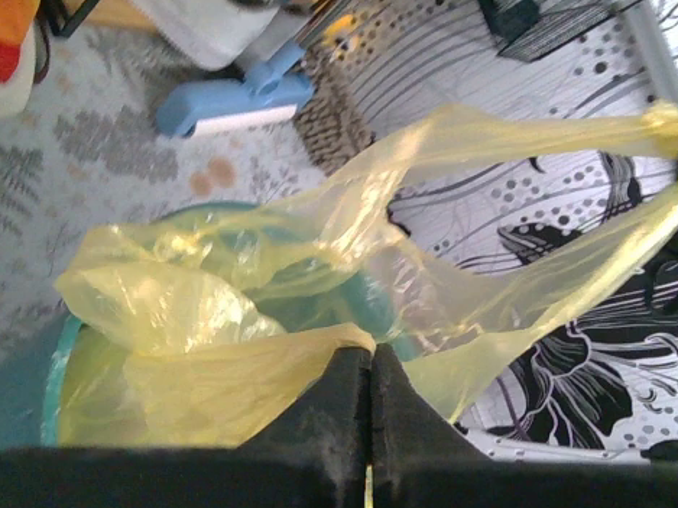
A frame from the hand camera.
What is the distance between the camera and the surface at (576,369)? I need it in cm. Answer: 84 cm
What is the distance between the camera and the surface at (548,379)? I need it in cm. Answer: 87 cm
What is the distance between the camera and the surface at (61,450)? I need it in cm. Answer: 3 cm
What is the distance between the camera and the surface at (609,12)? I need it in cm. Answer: 71 cm
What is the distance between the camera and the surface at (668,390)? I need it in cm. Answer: 76 cm
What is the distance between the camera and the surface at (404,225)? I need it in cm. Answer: 97 cm
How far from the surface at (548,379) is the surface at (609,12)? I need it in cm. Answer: 53 cm
